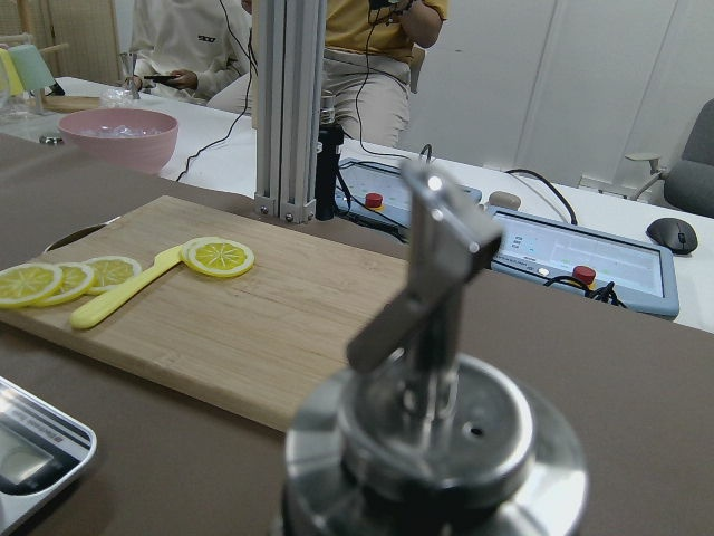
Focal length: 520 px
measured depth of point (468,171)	1.162 meters
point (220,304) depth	0.420 meters
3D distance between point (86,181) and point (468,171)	0.790 meters
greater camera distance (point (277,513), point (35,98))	point (35,98)
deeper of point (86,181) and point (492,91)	point (492,91)
